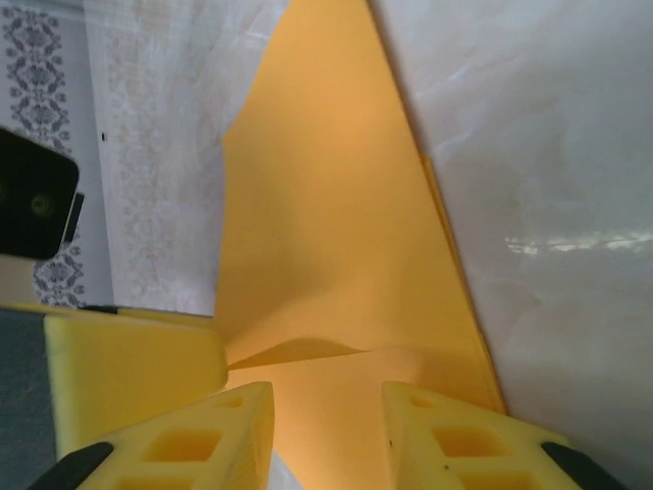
What's the camera depth reading for point (60, 43) in cm? Digits only.
58.9
What's the camera depth reading for point (569, 326) in cm? Digits only.
7.0
What's the camera depth reading for point (629, 346) in cm? Digits only.
6.3
What's the camera depth reading for point (310, 329) in cm? Digits only.
13.0
What's the camera depth reading for point (171, 197) in cm? Digits only.
26.9
What's the camera depth reading for point (264, 233) in cm? Digits only.
15.6
